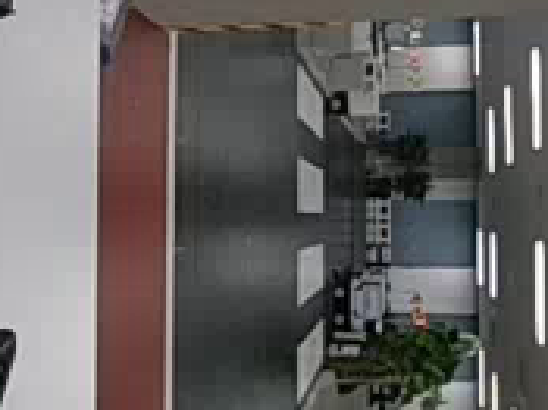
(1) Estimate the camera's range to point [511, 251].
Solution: ~8.9 meters
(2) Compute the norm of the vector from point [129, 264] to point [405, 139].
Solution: ~7.6 meters
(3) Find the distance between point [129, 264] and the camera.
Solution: ~2.8 meters
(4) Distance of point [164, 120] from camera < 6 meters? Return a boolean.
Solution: True
